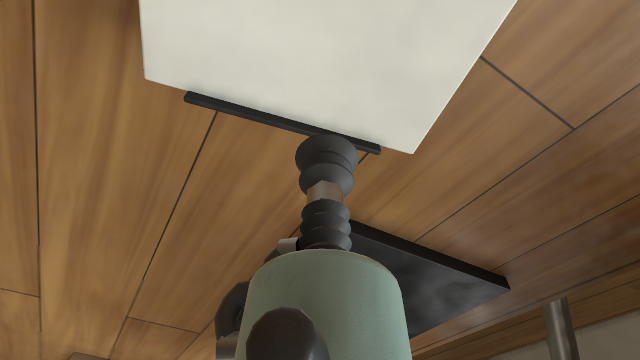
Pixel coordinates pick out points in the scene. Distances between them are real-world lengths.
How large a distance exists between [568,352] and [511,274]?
1.355 ft

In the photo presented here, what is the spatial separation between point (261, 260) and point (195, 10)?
0.32 meters

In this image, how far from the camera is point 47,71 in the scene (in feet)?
0.79

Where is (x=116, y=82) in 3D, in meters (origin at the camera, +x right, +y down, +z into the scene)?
(-0.157, -0.075, 0.244)

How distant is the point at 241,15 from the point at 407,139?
0.413 feet

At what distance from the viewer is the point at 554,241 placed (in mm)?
372

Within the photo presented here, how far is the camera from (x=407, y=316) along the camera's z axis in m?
0.48

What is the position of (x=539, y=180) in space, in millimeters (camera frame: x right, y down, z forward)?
(212, 0, 305)

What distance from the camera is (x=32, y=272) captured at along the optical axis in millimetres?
452

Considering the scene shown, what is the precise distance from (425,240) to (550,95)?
198 millimetres

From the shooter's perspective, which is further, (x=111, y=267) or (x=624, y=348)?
(x=624, y=348)

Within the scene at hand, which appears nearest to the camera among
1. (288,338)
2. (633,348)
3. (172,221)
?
(288,338)

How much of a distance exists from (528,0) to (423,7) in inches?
3.67

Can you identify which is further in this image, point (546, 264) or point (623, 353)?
point (623, 353)

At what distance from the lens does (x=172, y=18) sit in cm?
16.4

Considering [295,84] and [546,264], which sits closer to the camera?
[295,84]

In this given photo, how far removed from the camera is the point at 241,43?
17.2 cm

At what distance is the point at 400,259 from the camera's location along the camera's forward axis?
0.37 metres

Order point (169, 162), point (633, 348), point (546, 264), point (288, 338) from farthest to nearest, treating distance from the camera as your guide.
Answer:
1. point (633, 348)
2. point (546, 264)
3. point (169, 162)
4. point (288, 338)

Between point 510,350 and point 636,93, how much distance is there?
10.823ft

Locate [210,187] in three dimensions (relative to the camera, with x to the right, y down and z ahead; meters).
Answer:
(-0.112, 0.008, 0.322)

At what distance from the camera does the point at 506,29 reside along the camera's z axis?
8.31 inches

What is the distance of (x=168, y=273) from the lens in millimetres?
445
